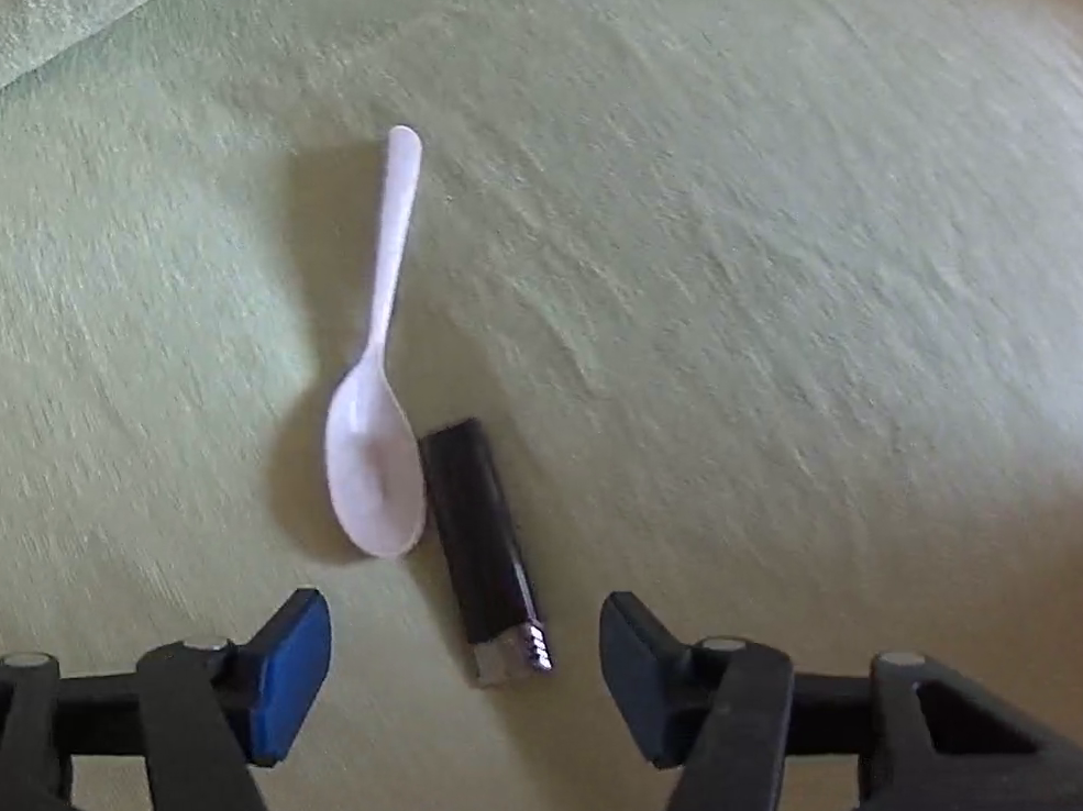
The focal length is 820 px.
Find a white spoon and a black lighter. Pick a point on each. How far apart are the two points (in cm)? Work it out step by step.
White spoon: at (376, 470), depth: about 24.6 cm
Black lighter: at (483, 553), depth: about 23.4 cm
Offset in the image plane: about 4.0 cm
Depth offset = 24.6 - 23.4 = 1.2 cm
Straight-line distance = sqrt(offset in the image plane^2 + depth offset^2) = sqrt(4.0^2 + 1.2^2) = 4.2 cm
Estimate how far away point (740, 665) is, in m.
0.098
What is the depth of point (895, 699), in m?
0.083
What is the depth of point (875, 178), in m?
0.296
